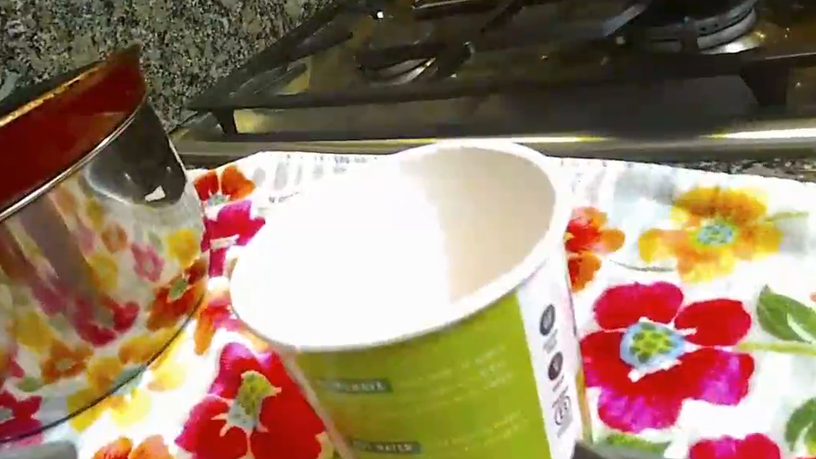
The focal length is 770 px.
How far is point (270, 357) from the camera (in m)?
0.325
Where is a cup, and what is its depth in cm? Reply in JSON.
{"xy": [409, 283], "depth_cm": 22.7}
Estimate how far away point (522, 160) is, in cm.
19.5
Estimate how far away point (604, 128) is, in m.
0.378
